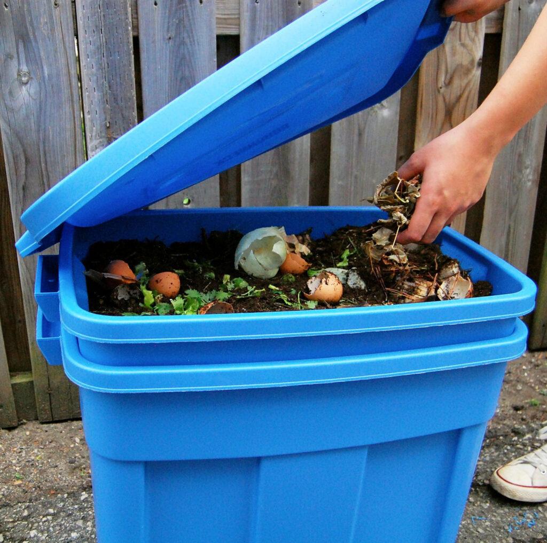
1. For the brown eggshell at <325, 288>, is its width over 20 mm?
Yes.
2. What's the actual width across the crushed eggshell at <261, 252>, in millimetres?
55 mm.
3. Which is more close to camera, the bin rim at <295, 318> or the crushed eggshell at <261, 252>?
The bin rim.
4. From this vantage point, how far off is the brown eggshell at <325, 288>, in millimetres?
955 mm.
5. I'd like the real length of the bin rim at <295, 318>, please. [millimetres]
416 mm.
